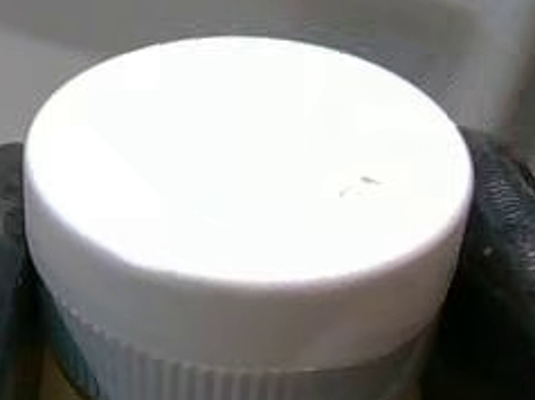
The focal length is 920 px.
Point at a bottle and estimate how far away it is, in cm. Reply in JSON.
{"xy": [246, 205], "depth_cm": 6.9}
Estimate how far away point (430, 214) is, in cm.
6.7
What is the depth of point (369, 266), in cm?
6.3
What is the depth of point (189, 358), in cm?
6.5
